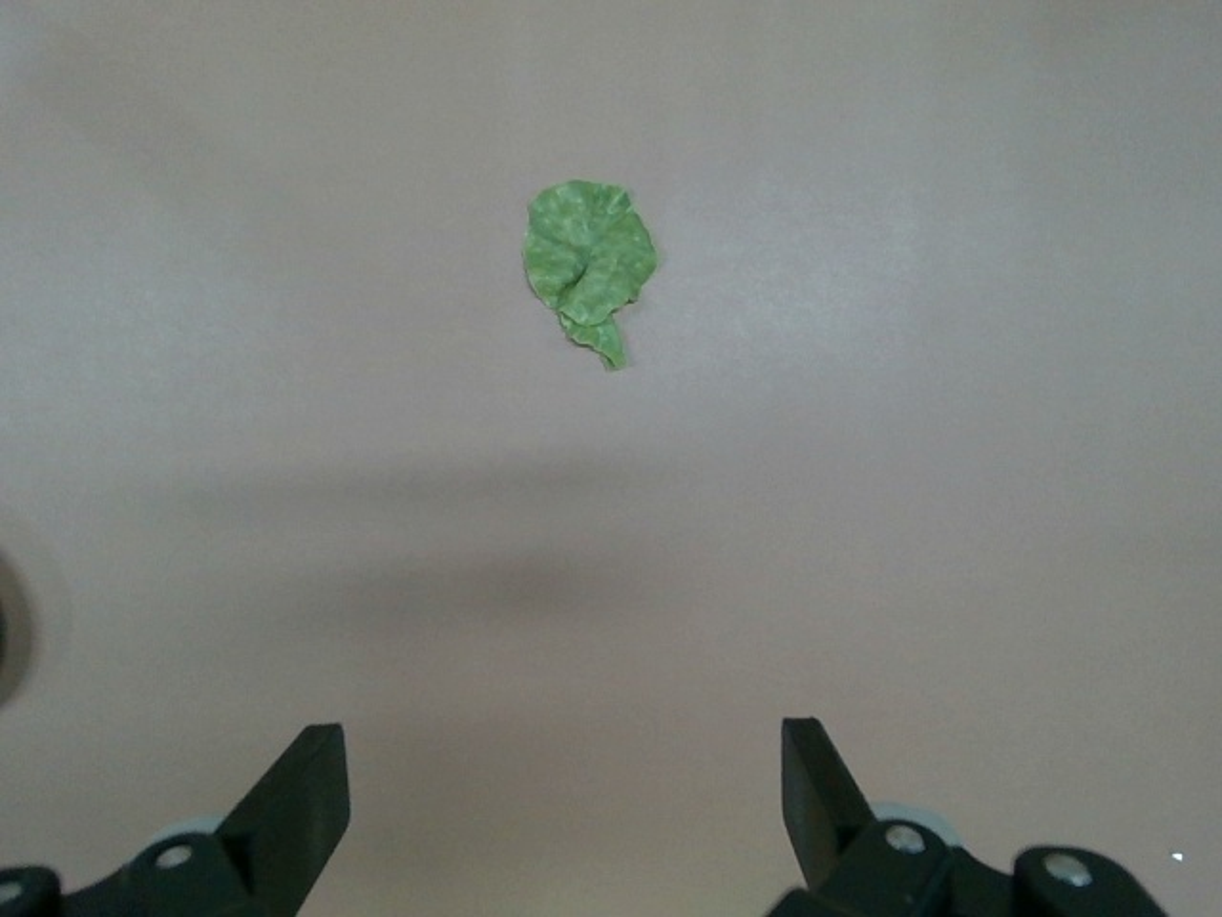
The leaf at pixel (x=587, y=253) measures 96 millimeters across.
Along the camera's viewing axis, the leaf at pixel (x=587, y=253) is 584 millimeters out.
